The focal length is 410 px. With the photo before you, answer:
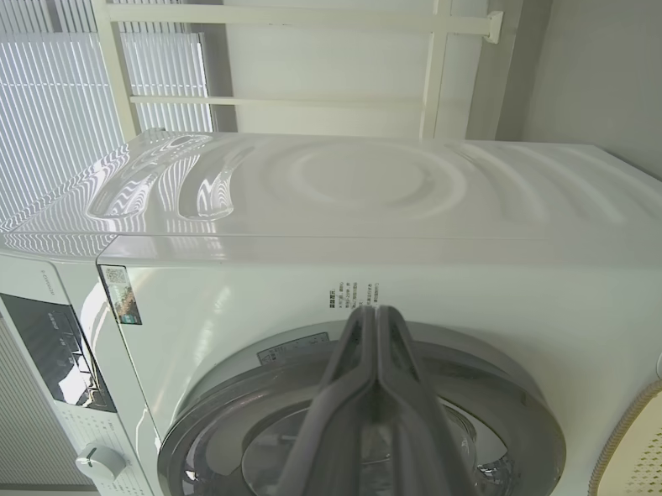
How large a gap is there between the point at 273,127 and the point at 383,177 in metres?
0.682

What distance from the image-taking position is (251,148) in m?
0.604

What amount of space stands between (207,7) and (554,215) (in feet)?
2.966

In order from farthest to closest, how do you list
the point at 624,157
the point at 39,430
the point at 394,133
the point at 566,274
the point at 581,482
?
the point at 39,430 > the point at 394,133 > the point at 624,157 > the point at 581,482 > the point at 566,274

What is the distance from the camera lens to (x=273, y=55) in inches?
40.69

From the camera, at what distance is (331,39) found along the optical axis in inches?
39.84

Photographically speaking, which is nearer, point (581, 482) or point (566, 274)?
point (566, 274)

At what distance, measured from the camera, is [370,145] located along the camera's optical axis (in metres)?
0.631

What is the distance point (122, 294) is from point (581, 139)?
80.9 centimetres

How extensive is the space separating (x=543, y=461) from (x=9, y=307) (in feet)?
1.843

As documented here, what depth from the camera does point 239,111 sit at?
1.105 metres

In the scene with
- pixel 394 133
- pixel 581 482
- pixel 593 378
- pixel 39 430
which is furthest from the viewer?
pixel 39 430

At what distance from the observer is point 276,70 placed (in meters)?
1.049

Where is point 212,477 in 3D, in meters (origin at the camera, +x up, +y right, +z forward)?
(-0.257, -0.133, 0.461)

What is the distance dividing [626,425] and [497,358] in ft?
0.766

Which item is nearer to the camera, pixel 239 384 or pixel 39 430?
pixel 239 384

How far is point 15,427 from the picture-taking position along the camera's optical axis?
181.6cm

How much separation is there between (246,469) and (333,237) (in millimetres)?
300

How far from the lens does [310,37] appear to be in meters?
1.011

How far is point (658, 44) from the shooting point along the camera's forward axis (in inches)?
22.70

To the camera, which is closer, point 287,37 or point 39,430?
point 287,37

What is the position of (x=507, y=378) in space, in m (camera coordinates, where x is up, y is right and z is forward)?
(-0.120, 0.159, 0.362)

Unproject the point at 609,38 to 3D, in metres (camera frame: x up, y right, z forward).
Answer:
(0.374, 0.492, 0.684)
